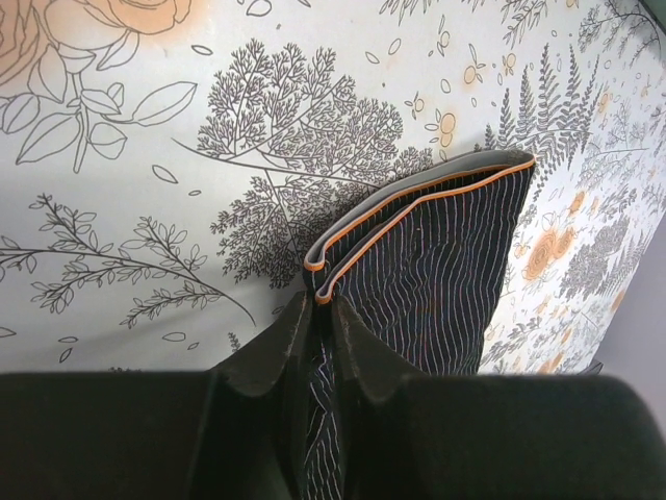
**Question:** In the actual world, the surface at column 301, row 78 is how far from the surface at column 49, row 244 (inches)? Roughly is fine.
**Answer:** Around 4 in.

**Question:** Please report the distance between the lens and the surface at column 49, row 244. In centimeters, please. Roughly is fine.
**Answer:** Around 11 cm.

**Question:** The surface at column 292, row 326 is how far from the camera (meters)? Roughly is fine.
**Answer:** Around 0.11 m.

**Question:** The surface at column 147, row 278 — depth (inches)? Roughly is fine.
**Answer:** Around 5 in.

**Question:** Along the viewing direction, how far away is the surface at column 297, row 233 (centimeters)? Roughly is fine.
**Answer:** Around 16 cm.

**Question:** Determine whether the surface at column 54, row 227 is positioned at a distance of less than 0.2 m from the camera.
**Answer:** Yes.

